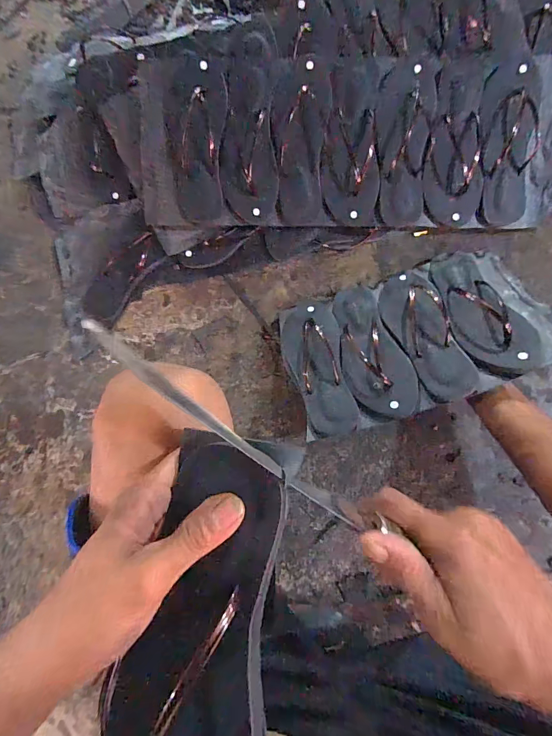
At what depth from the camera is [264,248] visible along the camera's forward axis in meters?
0.723

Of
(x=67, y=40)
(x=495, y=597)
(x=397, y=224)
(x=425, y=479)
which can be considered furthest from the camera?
(x=67, y=40)

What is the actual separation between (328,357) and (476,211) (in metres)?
0.377

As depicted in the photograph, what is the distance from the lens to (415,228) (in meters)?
0.683

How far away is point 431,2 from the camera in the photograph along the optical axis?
0.613 meters

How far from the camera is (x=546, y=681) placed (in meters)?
0.201

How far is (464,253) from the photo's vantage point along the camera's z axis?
0.672m

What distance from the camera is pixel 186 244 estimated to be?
0.725 m

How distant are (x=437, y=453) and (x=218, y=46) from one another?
2.544 feet

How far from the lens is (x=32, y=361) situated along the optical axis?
724 millimetres

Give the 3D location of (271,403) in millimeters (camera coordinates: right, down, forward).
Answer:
(-7, 65, 690)

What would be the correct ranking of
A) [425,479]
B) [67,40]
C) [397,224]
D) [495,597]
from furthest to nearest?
1. [67,40]
2. [397,224]
3. [425,479]
4. [495,597]

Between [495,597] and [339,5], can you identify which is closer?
[495,597]

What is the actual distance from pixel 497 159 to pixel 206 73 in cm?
50.6

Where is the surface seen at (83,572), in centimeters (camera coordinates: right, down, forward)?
(-10.5, 11.2, 20.5)

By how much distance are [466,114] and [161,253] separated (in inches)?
23.08

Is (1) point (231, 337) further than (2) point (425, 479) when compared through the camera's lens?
Yes

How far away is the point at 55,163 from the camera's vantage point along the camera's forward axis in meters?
0.761

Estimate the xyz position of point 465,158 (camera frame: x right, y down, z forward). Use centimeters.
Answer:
(31.6, -34.9, 62.4)

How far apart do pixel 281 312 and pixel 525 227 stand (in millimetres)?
456

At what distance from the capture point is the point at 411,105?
62.8 centimetres

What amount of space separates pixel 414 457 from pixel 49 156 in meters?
0.918

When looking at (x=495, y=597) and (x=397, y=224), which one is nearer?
(x=495, y=597)
